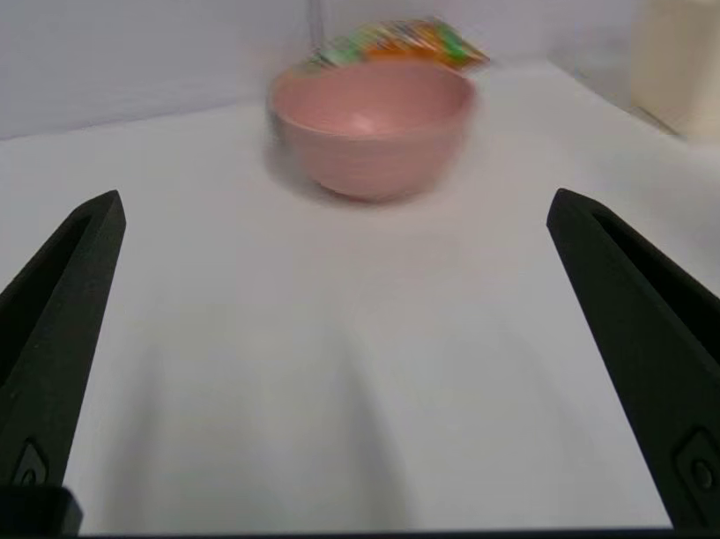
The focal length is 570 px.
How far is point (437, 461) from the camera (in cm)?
25.6
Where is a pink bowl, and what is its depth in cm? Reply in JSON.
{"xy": [373, 117], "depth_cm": 48.8}
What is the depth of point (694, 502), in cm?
7.8
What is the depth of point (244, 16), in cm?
57.2
